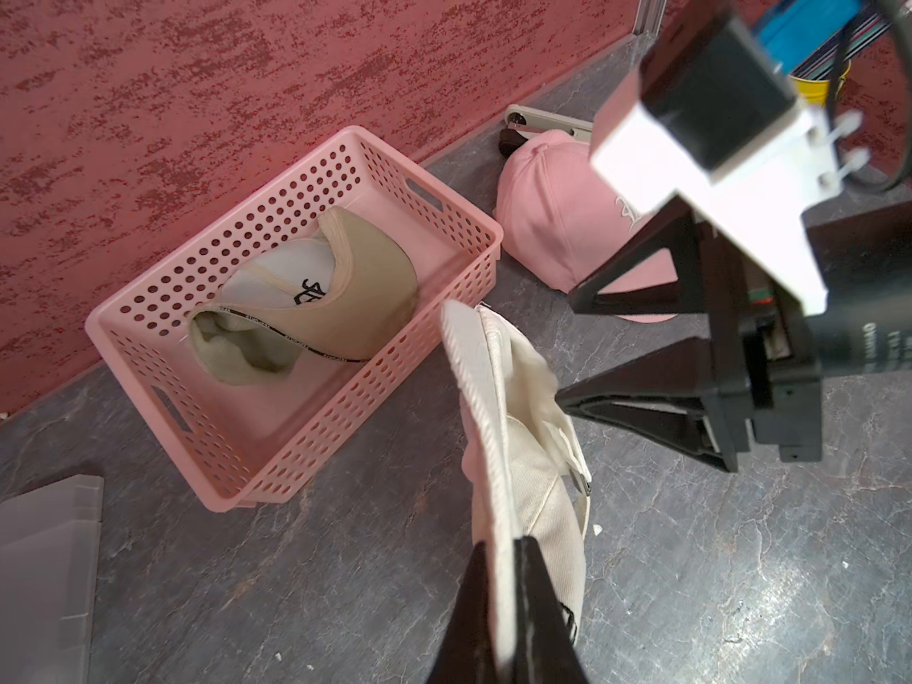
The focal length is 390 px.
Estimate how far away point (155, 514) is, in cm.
37.1
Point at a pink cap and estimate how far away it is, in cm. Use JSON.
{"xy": [564, 219], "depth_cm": 39.9}
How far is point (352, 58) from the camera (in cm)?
43.1
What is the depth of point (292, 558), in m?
0.352
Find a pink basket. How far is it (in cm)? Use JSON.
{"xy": [249, 440], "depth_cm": 39.5}
